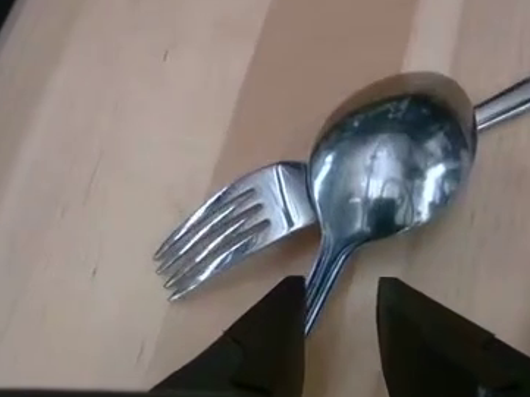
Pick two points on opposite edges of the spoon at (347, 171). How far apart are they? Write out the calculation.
Physical size ~ 3.0 cm
Opposite edges: (318, 140), (402, 230)
Size in the image = sqrt((402 - 318)**2 + (230 - 140)**2) = 123 px
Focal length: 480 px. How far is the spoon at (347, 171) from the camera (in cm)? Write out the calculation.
Depth = focal length * physical size / size in the image = 480 * 3.0 / 123 = 11.7 cm
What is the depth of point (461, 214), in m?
0.13
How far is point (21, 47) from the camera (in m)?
0.17
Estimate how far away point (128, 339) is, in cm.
13.2
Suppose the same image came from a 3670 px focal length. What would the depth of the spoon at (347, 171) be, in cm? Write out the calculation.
Depth = focal length * physical size / size in the image = 3670 * 3.0 / 123 = 89.5 cm
